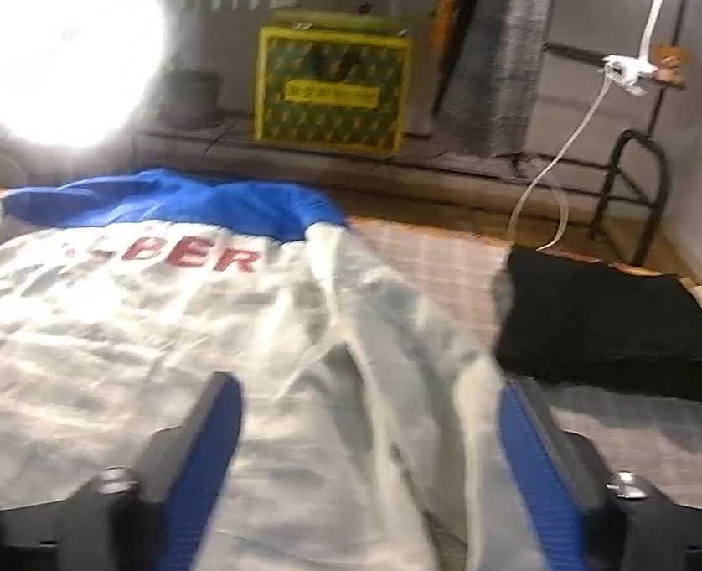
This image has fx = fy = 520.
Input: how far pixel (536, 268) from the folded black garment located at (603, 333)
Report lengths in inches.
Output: Approx. 4.7 in.
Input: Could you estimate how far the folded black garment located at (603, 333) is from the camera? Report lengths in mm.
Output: Approx. 463 mm.
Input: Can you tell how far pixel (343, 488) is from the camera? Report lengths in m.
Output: Approx. 0.339 m.
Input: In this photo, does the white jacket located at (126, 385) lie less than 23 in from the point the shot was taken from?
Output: Yes.
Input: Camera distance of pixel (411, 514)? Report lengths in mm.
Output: Approx. 318 mm.
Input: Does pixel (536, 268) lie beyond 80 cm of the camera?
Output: No.
